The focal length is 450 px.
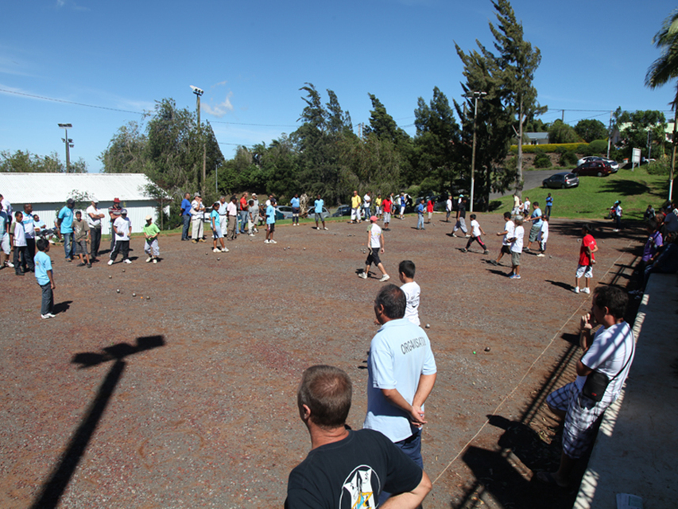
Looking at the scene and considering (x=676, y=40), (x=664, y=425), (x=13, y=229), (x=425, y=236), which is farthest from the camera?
(x=425, y=236)

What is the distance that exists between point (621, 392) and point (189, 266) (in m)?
12.0

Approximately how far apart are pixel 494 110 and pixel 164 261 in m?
34.7

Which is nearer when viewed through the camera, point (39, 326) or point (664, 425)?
point (664, 425)

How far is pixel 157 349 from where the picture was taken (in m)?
7.33

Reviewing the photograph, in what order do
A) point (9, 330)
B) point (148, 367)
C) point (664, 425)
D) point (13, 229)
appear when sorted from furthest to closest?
1. point (13, 229)
2. point (9, 330)
3. point (148, 367)
4. point (664, 425)

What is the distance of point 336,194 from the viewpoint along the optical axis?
59913mm

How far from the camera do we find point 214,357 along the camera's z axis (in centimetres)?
709

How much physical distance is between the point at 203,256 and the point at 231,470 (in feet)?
40.1

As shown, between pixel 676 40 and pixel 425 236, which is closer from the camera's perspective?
pixel 676 40

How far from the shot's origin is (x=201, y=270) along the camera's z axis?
534 inches

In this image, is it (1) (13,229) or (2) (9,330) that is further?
(1) (13,229)

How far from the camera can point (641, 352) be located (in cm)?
705

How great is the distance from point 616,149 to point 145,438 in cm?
7230

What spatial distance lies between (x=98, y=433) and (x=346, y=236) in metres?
17.5

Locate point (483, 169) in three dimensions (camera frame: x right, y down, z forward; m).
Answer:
(13.85, -8.13, 43.20)

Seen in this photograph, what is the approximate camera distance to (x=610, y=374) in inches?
154

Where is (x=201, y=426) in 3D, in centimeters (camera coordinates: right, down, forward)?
(-159, 198, 512)

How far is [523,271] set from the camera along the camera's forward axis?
1492cm

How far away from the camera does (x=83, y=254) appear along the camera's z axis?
1393 centimetres

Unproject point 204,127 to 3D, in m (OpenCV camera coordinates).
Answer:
(-10.25, -9.67, 33.84)

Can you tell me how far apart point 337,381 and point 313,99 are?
62.1 metres

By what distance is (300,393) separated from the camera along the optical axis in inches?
84.0
